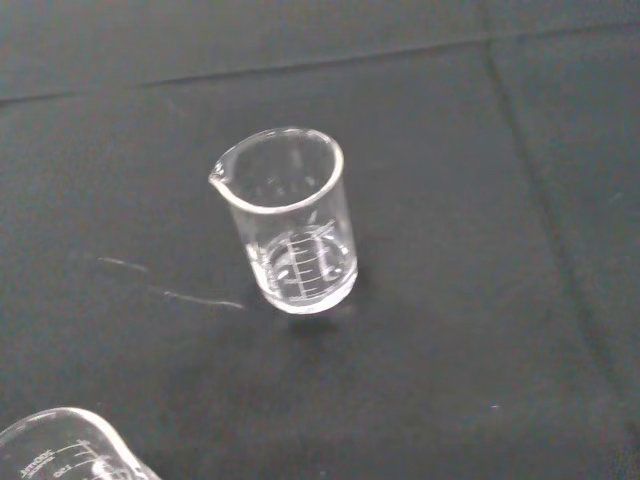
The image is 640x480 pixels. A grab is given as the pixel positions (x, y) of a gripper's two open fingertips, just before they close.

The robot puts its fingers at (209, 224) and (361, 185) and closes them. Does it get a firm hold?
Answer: Yes

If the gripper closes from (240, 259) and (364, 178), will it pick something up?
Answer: Yes

